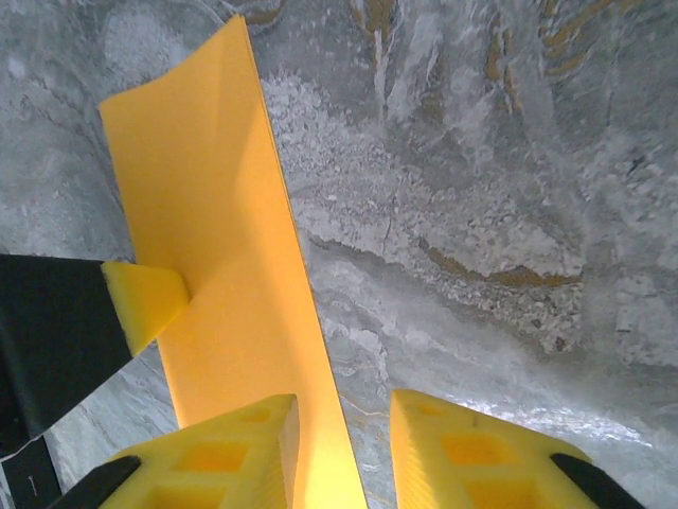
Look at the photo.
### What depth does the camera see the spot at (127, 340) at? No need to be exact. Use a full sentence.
The camera sees the spot at (127, 340) at a depth of 0.15 meters.

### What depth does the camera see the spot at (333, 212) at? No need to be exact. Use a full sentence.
The camera sees the spot at (333, 212) at a depth of 0.13 meters.

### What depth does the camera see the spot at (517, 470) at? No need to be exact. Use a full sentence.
The camera sees the spot at (517, 470) at a depth of 0.06 meters.

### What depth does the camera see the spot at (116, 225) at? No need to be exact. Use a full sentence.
The camera sees the spot at (116, 225) at a depth of 0.23 meters.

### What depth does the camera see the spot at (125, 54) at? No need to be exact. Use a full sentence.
The camera sees the spot at (125, 54) at a depth of 0.19 meters.

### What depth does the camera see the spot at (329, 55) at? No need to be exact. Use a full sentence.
The camera sees the spot at (329, 55) at a depth of 0.12 meters.

